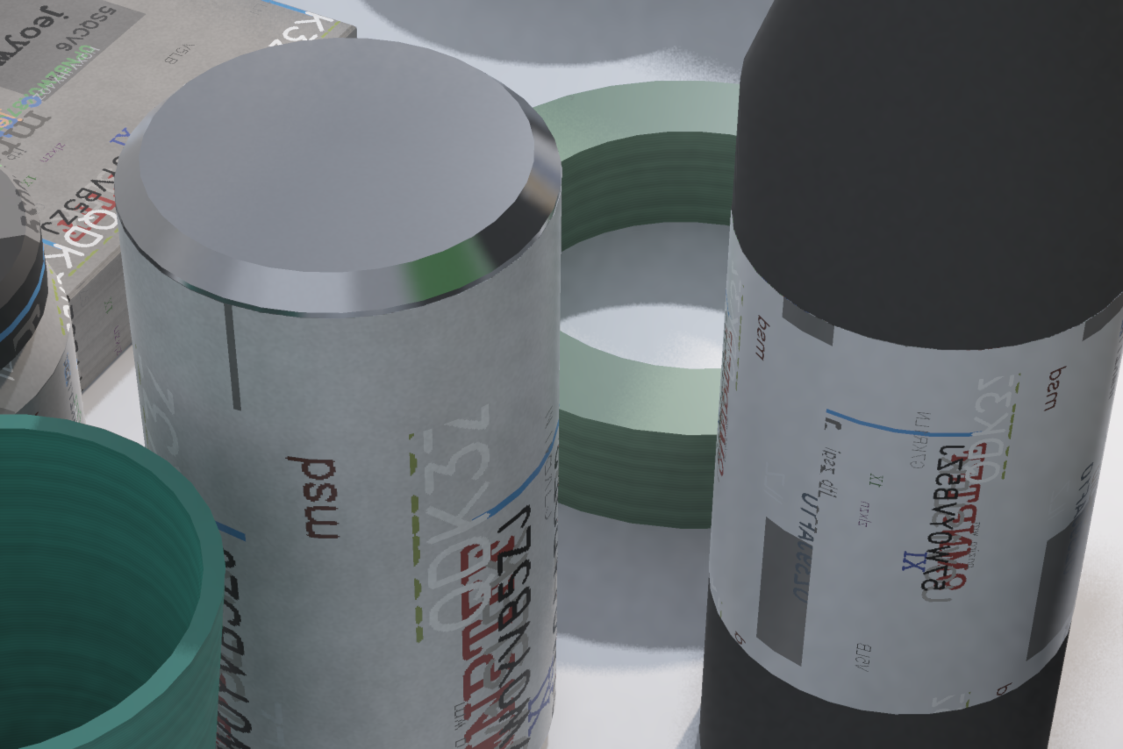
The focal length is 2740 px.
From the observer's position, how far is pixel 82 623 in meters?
0.416

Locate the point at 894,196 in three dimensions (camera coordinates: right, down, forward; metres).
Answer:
(0.044, -0.024, 0.366)

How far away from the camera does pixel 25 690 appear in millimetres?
425

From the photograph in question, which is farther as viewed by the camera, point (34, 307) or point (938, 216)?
point (34, 307)

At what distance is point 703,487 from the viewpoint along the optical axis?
0.511 metres

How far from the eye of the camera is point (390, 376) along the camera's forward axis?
390 millimetres

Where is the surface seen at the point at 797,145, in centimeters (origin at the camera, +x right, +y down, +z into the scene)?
(3.2, -3.1, 37.3)

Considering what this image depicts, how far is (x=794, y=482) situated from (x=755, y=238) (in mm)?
40

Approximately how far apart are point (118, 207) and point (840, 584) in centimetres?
12.2

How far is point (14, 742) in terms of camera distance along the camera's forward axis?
0.431 metres

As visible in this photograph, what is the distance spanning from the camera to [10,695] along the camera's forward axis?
42.6 centimetres

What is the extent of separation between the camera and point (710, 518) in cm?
51.6

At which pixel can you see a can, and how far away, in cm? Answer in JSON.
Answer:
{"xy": [359, 386], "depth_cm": 39.0}

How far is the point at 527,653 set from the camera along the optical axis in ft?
1.472

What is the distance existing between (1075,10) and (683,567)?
0.587 feet

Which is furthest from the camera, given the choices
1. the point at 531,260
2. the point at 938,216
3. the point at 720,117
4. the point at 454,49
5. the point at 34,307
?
the point at 454,49

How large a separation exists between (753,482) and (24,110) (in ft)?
0.736

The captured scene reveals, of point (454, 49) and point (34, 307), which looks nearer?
point (34, 307)
